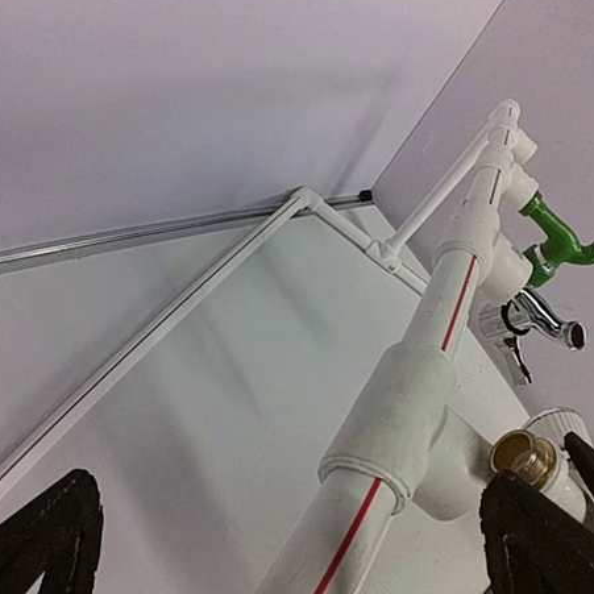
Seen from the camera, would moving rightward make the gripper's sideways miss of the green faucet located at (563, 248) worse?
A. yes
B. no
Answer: B
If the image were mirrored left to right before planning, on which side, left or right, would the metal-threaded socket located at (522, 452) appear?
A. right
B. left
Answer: B
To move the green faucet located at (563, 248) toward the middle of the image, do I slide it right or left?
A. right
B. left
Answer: B
